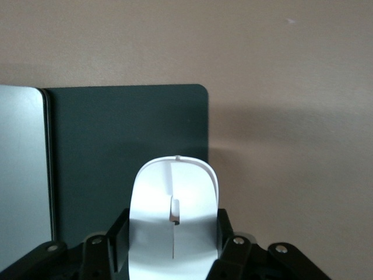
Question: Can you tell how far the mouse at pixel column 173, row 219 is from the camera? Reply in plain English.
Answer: Its depth is about 13.6 centimetres.

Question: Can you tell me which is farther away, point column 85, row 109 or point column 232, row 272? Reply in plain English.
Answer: Point column 85, row 109 sits farther back.

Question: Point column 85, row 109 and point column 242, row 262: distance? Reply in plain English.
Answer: They're about 18.0 centimetres apart.

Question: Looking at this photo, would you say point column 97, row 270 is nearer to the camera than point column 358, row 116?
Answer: yes

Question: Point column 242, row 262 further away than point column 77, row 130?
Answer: no

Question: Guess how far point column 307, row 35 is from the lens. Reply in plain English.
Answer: Point column 307, row 35 sits about 19.4 centimetres away.

